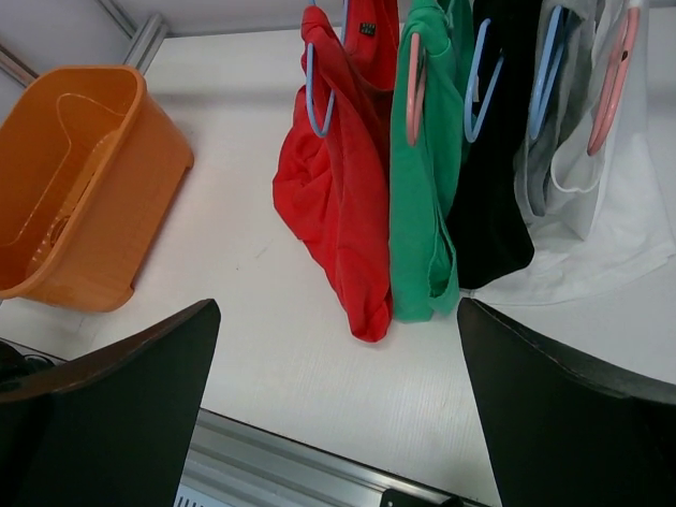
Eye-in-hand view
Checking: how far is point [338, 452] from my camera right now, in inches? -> approx. 19.4 in
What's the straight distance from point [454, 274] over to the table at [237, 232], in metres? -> approx. 0.373 m
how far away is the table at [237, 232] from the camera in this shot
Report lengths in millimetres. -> approx. 668 mm
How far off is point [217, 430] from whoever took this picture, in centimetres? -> approx. 54.3 cm
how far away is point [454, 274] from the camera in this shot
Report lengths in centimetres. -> approx. 42.6 cm
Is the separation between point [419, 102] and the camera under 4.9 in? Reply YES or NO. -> NO
